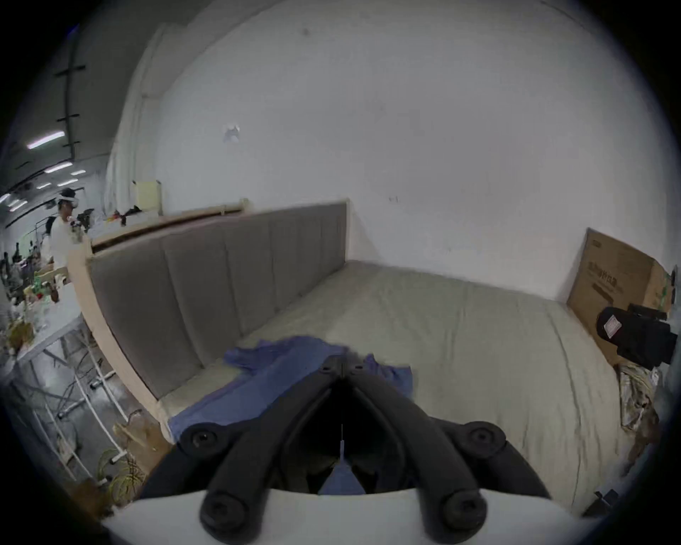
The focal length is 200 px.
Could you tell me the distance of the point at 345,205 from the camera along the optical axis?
1118mm

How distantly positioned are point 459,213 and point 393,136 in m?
0.556

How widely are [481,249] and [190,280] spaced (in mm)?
1258

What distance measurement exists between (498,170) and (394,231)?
0.693 meters

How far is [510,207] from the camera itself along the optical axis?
783 millimetres

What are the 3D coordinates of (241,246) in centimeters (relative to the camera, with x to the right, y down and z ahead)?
(-27.3, -7.3, 51.0)

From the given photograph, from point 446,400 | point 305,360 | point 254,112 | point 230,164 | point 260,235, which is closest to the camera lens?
point 446,400

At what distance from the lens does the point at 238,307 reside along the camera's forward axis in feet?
1.752

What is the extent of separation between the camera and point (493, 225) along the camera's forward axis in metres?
0.861

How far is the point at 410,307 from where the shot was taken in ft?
2.471

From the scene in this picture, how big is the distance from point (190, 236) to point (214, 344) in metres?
0.295

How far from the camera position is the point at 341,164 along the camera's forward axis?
1.097m

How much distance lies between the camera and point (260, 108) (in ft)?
3.714

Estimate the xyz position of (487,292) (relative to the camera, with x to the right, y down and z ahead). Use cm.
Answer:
(76.7, 10.2, 86.8)

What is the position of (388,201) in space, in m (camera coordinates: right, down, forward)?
(0.272, -0.408, 1.068)

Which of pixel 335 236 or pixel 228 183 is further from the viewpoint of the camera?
pixel 228 183

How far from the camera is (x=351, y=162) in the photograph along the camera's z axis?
3.504 feet

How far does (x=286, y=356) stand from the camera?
48.4 cm

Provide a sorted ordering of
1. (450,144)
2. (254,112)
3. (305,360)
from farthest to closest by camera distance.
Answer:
(254,112)
(450,144)
(305,360)

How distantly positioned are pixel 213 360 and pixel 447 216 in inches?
47.02

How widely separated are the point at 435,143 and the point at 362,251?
772 mm

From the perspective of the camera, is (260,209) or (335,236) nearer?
(335,236)
